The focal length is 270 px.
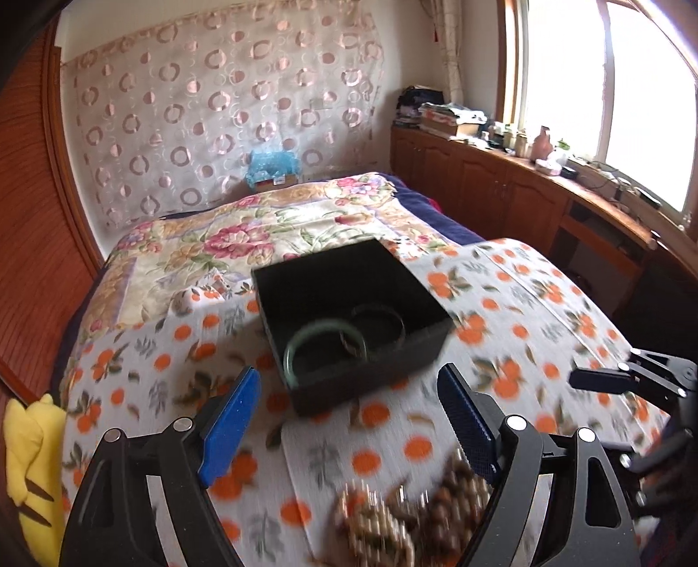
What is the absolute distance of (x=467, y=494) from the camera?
4.72 inches

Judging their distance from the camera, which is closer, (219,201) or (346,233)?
(346,233)

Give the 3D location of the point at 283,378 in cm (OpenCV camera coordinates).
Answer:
(-3.9, 5.6, 15.2)

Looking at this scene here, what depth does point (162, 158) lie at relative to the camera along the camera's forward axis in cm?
139.8

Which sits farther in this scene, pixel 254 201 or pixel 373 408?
pixel 254 201

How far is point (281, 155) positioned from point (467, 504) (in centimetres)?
203.9

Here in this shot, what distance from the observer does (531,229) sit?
113.6 cm

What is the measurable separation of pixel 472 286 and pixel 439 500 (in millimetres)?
240

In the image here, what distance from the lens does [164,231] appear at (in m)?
1.018

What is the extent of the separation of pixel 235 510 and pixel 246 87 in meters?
2.037

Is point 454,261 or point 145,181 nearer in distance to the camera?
point 454,261

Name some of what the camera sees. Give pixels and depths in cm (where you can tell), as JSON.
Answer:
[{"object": "orange-print blanket", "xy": [505, 315], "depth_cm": 26.5}, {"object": "black open box", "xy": [350, 323]}, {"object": "darker bangle", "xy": [379, 326]}, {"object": "yellow plush toy", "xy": [32, 461]}, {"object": "pale green bangle", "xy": [302, 346]}, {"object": "floral quilt", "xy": [244, 235], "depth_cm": 98.9}]

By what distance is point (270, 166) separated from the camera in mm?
1748

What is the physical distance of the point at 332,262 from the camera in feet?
0.868

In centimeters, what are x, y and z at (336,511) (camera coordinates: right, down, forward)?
(-0.8, 14.8, 13.1)

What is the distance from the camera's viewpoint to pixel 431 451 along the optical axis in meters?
0.163

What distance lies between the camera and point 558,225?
3.190 ft

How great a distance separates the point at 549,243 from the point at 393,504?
136.2 cm
